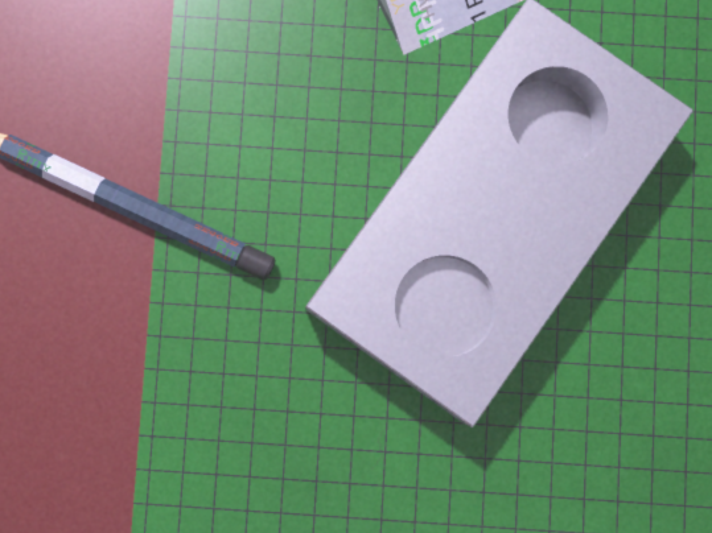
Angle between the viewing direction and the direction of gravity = 6 degrees
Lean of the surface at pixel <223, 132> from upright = 90 degrees
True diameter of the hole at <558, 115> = 3 cm
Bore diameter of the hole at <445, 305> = 3 cm
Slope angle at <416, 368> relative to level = 0 degrees
